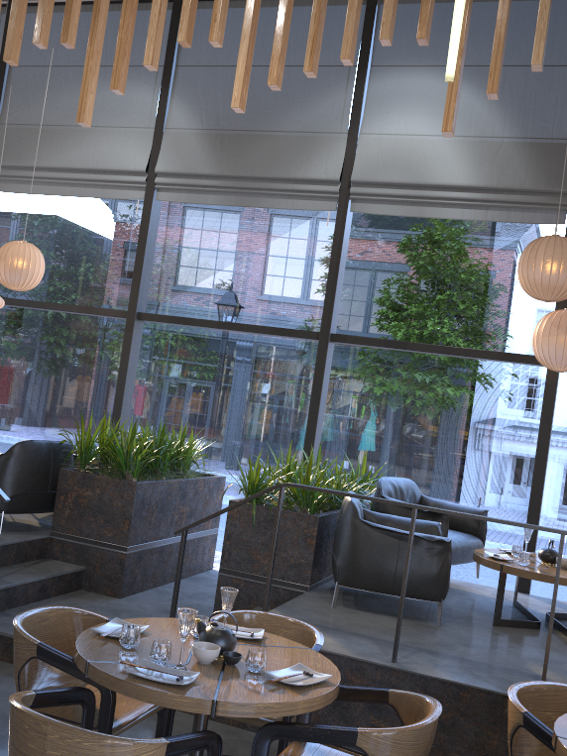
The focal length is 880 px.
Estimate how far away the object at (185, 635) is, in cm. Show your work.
Edges: (186, 607), (186, 665)
True span ≈ 22.5 cm
Span in the image = 665 − 607 = 58 px
Distance from the camera = focal length × true span / span in the image = 880 × 22.5 / 58 = 341.4 cm
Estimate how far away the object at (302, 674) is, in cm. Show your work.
Edges: (265, 675), (331, 675)
True span ≈ 26.1 cm
Span in the image = 331 − 265 = 66 px
Distance from the camera = focal length × true span / span in the image = 880 × 26.1 / 66 = 348.0 cm
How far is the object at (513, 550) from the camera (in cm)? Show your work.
Edges: (495, 548), (527, 551)
True span ≈ 23.9 cm
Span in the image = √((527 − 495)² + (551 − 548)²) = 32 px
Distance from the camera = focal length × true span / span in the image = 880 × 23.9 / 32 = 657.2 cm
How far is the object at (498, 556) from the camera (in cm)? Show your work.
Edges: (484, 554), (515, 557)
True span ≈ 22.0 cm
Span in the image = √((515 − 484)² + (557 − 554)²) = 31 px
Distance from the camera = focal length × true span / span in the image = 880 × 22.0 / 31 = 624.5 cm
